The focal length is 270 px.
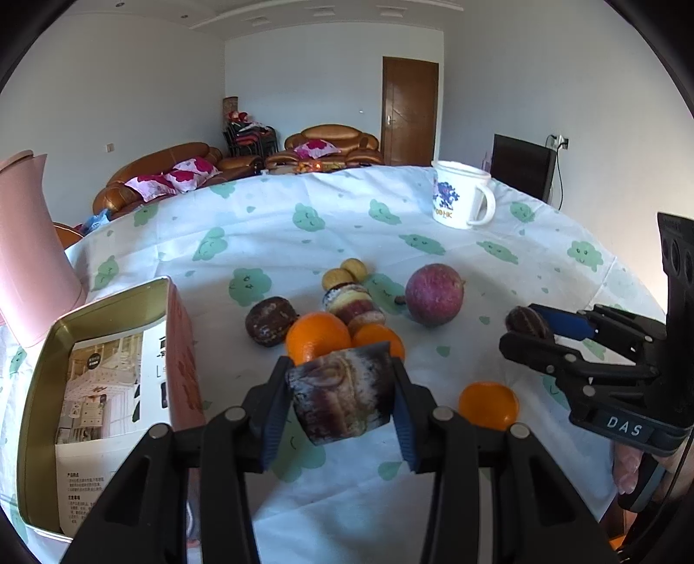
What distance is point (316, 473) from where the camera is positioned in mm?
121

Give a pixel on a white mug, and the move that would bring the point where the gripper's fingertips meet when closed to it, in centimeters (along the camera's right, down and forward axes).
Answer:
(460, 200), offset (18.3, -18.1, 22.2)

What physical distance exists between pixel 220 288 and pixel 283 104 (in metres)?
4.426

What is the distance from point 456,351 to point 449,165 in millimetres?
344

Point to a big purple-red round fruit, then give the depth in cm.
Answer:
[434, 295], 18.5 cm

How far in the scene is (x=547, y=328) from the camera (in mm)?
132

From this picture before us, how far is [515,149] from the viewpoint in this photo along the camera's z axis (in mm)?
1262

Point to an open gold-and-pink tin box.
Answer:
(109, 373)

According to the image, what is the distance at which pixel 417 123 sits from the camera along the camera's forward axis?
11.259 ft

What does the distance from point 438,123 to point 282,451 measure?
4620 millimetres

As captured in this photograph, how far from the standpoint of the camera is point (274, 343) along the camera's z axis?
0.619 feet

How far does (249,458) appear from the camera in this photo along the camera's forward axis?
0.063 metres

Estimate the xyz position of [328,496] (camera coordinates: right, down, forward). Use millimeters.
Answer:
(-6, 104, 110)

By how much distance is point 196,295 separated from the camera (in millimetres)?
243

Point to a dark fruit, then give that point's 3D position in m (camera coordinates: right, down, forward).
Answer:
[271, 321], at (-0.049, 0.018, 0.186)

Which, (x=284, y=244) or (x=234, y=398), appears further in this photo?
(x=284, y=244)

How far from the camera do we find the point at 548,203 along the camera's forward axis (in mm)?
1080

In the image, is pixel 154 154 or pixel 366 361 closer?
pixel 366 361

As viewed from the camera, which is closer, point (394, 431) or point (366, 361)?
point (366, 361)

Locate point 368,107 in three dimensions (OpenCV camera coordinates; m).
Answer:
(0.449, -2.935, 3.334)

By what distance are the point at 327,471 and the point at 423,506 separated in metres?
0.057
